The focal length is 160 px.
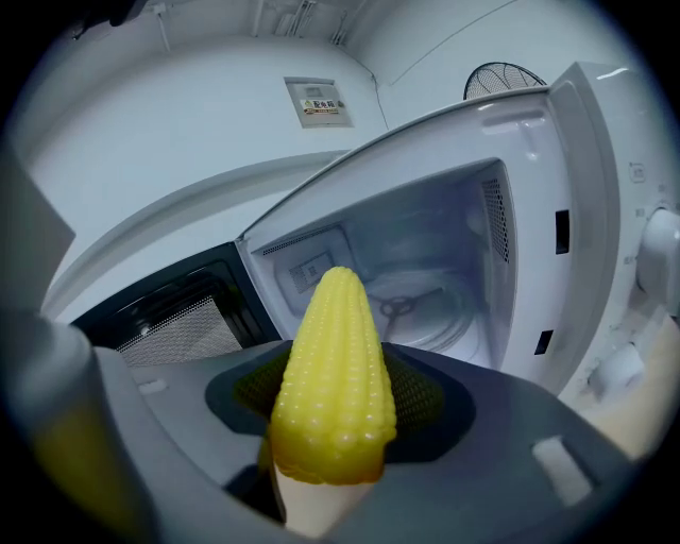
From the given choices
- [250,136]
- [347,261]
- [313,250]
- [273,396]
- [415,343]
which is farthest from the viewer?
[250,136]

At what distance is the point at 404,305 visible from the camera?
0.27 meters

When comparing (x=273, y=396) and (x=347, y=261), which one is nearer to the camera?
(x=273, y=396)

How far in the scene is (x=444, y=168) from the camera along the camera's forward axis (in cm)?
7.0

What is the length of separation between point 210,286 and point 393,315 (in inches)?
11.38

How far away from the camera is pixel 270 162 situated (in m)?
0.82

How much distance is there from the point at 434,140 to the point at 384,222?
0.33 m

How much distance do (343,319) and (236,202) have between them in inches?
44.18

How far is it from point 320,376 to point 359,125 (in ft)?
5.14

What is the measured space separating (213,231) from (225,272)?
0.91 metres

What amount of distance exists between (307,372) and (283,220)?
13.8cm

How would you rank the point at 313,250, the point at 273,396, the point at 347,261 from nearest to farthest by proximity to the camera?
1. the point at 273,396
2. the point at 313,250
3. the point at 347,261

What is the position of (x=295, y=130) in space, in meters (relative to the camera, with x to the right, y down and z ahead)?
(-0.295, -0.906, 0.843)

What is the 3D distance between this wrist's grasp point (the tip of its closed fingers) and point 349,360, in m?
0.04

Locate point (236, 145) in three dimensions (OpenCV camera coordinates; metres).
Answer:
(-0.609, -0.717, 0.700)

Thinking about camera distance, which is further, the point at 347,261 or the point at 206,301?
the point at 347,261

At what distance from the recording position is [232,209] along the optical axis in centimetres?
86.7

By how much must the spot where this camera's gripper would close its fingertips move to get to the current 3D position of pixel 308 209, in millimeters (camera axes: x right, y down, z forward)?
(-20, -103, 24)

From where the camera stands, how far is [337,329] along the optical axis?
0.08 meters

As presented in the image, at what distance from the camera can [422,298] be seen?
265 millimetres

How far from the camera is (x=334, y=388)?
2.41 inches

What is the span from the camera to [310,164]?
1051 mm

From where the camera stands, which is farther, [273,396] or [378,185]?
[378,185]

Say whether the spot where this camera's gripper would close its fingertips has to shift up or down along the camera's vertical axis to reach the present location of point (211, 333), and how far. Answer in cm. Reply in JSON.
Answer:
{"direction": "down", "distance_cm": 4.7}

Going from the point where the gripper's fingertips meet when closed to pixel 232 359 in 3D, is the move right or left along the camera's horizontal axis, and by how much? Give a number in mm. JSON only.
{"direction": "left", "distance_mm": 40}

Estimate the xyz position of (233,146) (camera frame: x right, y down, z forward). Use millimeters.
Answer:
(-625, -708, 693)

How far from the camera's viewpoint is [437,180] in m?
0.08
